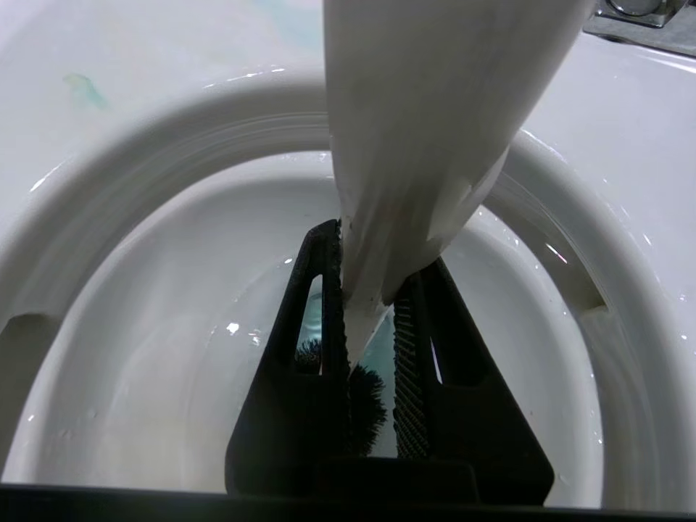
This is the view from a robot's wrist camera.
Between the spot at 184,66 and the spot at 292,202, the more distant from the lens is the spot at 292,202.
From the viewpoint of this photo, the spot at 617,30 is 19.8 centimetres away.
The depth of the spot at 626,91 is 19.9 centimetres.
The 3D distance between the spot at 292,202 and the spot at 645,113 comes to 17.3 centimetres.
